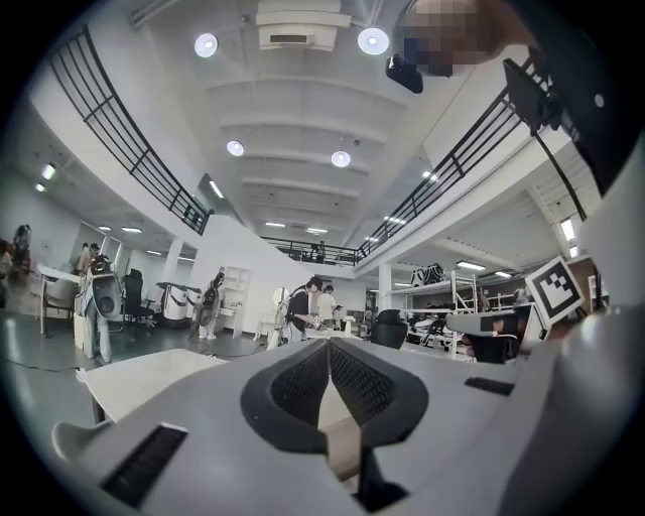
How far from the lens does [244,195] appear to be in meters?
6.56

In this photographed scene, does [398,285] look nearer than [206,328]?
No

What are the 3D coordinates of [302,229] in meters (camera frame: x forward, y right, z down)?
(8.807, -1.171, -1.728)

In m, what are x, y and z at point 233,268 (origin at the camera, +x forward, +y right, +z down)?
(4.135, -2.656, 0.300)

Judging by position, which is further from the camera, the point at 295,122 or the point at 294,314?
the point at 295,122

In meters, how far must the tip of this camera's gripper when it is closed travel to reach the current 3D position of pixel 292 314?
1.81

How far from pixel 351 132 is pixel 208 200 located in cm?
704.9

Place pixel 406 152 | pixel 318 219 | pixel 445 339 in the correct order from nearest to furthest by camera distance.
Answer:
pixel 445 339
pixel 406 152
pixel 318 219

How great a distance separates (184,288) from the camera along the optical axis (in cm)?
303.1

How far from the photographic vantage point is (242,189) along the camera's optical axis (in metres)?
6.29

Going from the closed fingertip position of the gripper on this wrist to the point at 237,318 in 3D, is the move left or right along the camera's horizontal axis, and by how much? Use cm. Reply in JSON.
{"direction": "left", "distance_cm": 223.7}

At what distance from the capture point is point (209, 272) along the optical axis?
4.04m

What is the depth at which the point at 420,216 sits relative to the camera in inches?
94.08

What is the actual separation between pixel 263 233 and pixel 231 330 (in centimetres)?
613.7

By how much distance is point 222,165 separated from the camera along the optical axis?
4.54 m

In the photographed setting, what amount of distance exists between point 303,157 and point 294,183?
4.374 ft

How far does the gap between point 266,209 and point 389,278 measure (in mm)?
6896

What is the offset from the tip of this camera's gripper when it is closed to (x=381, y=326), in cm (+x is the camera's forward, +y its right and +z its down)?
(147.1, 65.9, 71.5)

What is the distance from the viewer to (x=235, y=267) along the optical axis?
13.637ft

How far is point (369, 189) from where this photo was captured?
5.43m

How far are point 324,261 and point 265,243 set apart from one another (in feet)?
8.81

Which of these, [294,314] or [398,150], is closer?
[294,314]

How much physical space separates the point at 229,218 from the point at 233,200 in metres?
1.84

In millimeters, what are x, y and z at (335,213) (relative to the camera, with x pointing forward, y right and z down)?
(7541, 631, -2318)

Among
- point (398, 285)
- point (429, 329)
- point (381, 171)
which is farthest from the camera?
point (398, 285)

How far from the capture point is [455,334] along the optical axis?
60.71 inches

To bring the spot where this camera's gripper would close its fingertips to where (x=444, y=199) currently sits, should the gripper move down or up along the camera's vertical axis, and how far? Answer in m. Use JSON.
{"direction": "up", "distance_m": 0.961}
